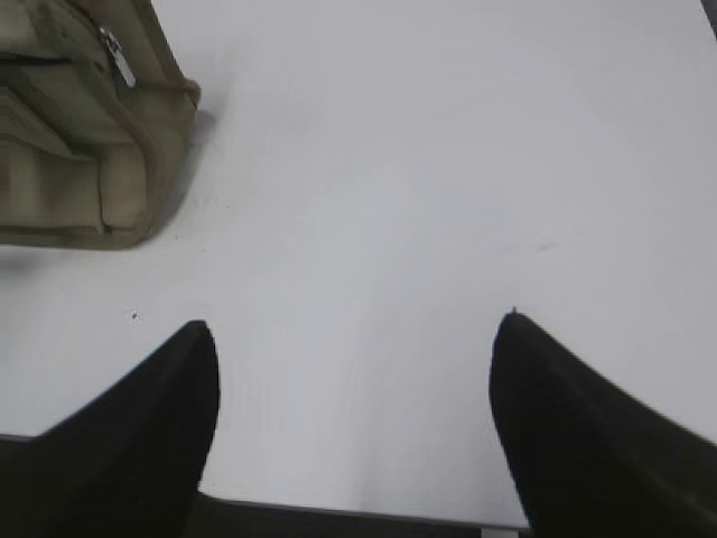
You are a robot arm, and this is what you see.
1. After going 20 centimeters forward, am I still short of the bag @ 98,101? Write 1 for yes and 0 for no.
1
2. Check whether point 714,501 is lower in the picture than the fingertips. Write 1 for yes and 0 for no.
1.
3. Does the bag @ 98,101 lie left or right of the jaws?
Going by the photo, left.
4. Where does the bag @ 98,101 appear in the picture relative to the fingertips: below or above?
In the picture, the bag @ 98,101 is above the fingertips.
